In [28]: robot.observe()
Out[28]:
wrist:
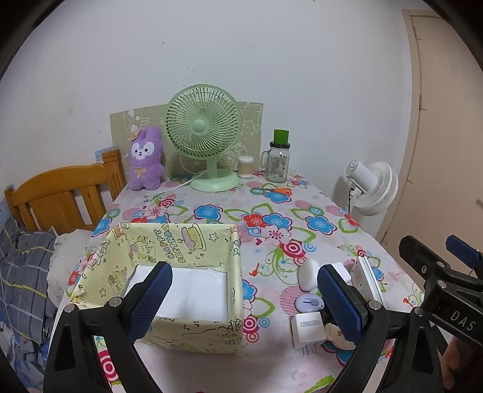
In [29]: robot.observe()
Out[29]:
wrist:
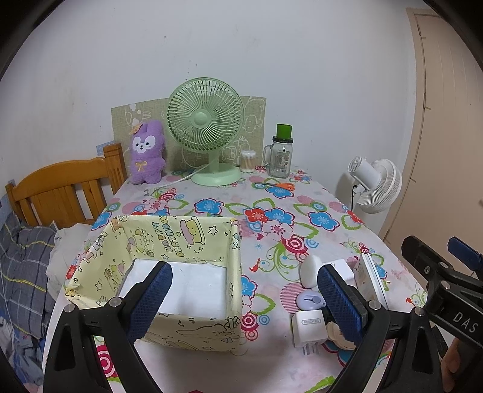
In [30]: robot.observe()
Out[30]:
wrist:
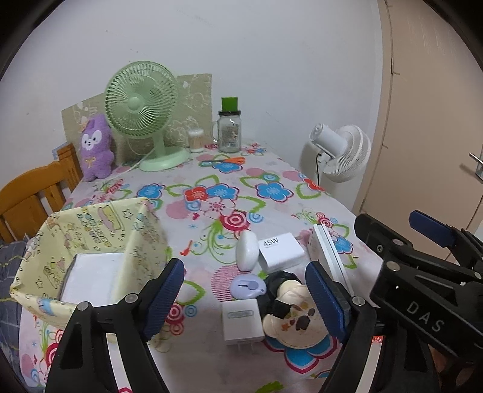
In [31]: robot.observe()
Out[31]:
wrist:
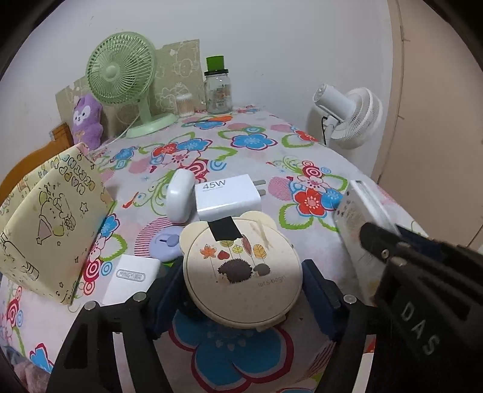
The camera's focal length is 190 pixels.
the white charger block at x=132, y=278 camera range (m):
0.11
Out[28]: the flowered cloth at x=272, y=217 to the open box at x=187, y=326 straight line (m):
0.36
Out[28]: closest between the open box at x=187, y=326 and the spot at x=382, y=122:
open box at x=187, y=326
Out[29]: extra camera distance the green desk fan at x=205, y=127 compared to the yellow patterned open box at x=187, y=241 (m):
0.16
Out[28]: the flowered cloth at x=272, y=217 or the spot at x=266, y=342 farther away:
flowered cloth at x=272, y=217
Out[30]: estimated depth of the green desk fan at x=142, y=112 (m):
0.36
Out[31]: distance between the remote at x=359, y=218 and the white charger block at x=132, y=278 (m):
0.17
